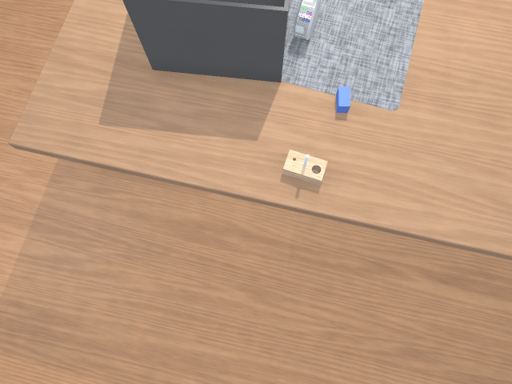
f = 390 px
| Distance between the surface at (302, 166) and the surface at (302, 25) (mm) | 295 |
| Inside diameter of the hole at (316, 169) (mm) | 18 |
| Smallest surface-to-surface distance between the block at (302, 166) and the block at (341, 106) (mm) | 120 |
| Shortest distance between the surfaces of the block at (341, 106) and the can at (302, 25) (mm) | 129 |
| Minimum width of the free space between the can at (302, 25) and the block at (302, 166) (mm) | 254 |
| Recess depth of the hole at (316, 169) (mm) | 24 |
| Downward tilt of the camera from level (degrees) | 73 |
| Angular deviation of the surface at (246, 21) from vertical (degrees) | 0 |
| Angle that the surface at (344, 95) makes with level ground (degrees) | 0 |
